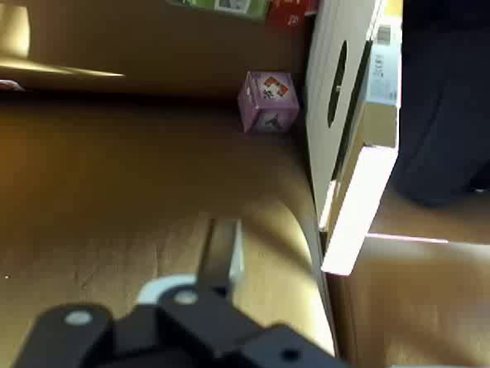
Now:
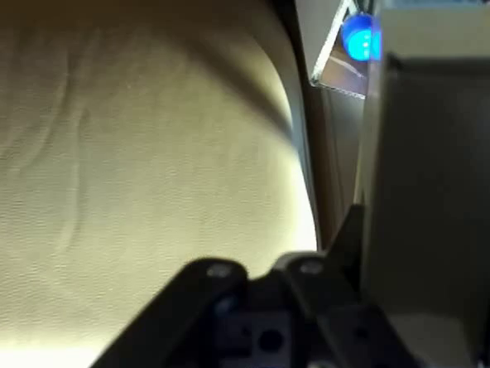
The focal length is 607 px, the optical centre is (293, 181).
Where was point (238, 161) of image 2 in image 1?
[274, 303]
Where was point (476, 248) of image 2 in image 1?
on the gripper
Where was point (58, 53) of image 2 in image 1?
[150, 246]
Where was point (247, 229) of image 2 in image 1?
hidden
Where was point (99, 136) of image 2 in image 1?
hidden
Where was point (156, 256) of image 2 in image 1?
out of view
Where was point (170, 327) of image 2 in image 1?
on the gripper
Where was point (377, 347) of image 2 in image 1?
on the gripper
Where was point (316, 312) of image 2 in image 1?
on the gripper
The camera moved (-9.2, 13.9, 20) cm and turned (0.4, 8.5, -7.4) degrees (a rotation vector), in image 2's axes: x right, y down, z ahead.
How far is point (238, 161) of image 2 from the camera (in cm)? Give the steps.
In image 1: (274, 303)
Lens distortion: small
With the camera's turn undone = (274, 303) rotated by (-0.4, -8.5, 7.4) degrees = (167, 300)
Disparity in y = 300 - 161 = 139 px
Pixels from centre = 300 - 181 = 119 px
Depth = (focal length * move down - pixels from centre * move ahead) / disparity = (607 * 13.9 - 119 * 20) / 139 = (8437.3 - 2380) / 139 = 6057.3 / 139 = 43.6 cm
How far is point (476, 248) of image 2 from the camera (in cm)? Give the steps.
In image 1: it moves with the camera, so can't triangulate
Depth by eye ≈ 11.6 cm
